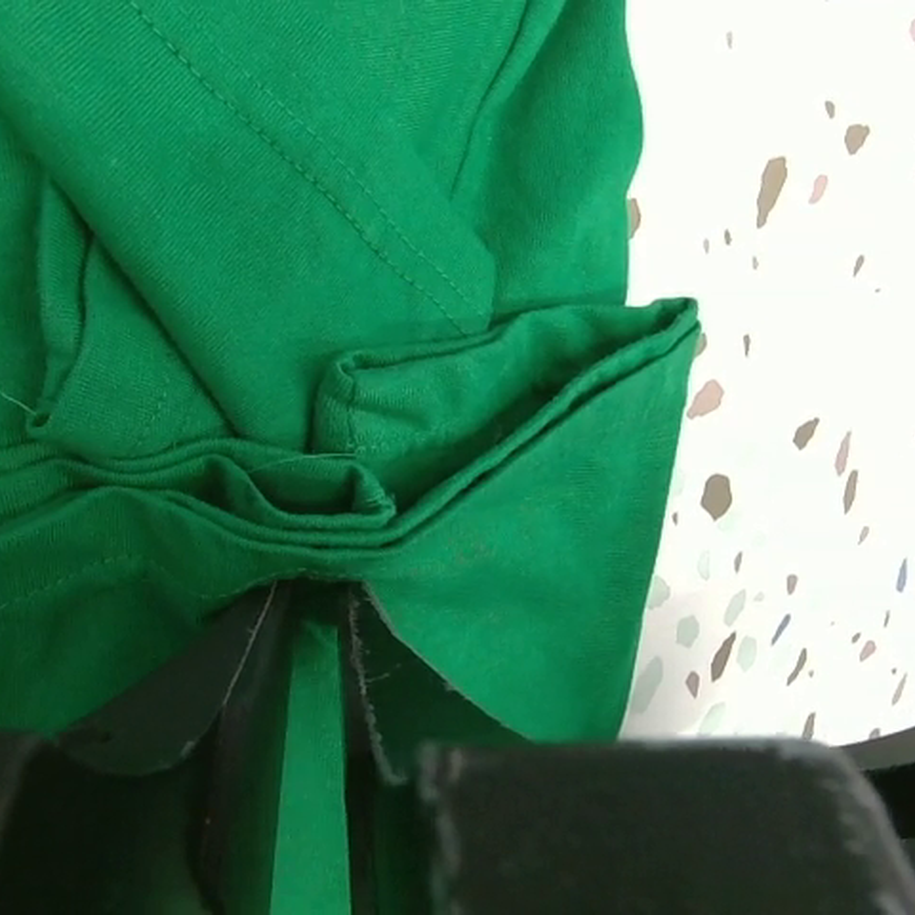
finger-to-green cloth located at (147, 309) gap (centimeters):
6.2
